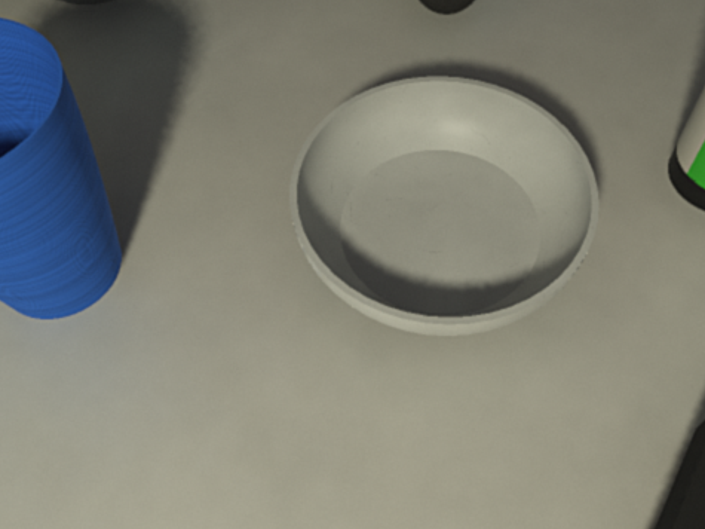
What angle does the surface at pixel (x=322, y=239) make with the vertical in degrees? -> 42°
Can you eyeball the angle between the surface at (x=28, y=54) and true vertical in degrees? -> 4°
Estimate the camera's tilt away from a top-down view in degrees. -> 32°
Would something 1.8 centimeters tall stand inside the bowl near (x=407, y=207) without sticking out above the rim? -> Yes
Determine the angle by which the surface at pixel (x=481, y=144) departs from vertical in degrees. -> 49°
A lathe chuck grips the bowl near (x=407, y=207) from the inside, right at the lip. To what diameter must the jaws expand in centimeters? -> 13.2 centimeters
